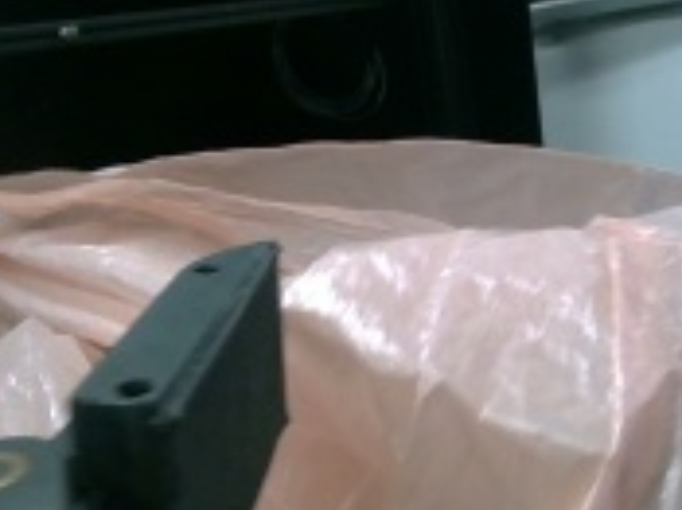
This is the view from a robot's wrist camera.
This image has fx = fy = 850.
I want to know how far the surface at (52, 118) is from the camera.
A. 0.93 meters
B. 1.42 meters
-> B
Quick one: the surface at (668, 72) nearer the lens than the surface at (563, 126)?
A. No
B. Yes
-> B
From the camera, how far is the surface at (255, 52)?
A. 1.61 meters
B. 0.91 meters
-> A
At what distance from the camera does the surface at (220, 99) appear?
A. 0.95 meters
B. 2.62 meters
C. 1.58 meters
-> C
